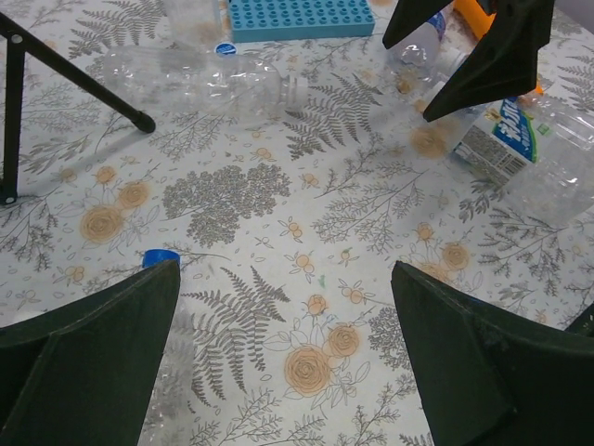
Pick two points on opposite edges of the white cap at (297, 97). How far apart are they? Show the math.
Actual size: about 3.6 cm
Endpoints: (296, 110), (299, 77)
Size in pixels = sqrt((299 - 296)^2 + (110 - 77)^2) = 33 px
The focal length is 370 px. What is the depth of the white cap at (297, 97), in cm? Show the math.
Depth = focal length * actual size / size in pixels = 370 * 3.6 / 33 = 40.4 cm
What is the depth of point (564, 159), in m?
0.354
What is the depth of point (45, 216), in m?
0.349
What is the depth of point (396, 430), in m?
0.298
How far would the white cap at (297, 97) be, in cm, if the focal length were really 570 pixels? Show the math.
Depth = focal length * actual size / size in pixels = 570 * 3.6 / 33 = 62.2 cm
